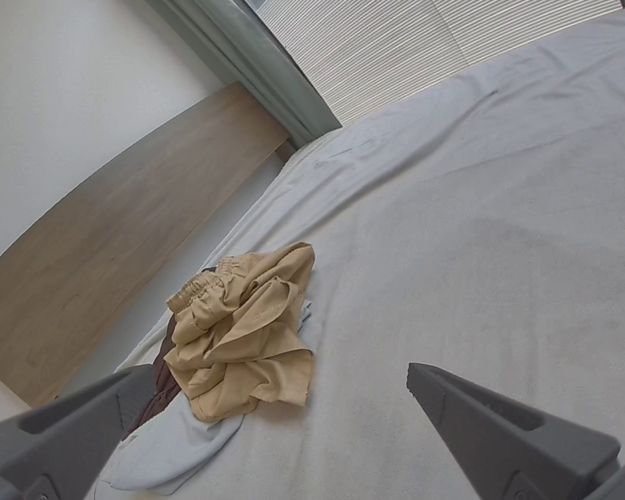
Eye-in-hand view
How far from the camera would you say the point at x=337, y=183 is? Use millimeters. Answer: 682mm.
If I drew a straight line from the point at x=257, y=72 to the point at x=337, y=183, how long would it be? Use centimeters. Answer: I get 79.4cm.
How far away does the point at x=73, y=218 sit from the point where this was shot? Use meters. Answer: Depth: 0.643m.
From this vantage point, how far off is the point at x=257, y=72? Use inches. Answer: Estimated at 41.8in.
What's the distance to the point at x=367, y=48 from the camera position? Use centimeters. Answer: Around 94.0cm.
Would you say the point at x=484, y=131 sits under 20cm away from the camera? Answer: No
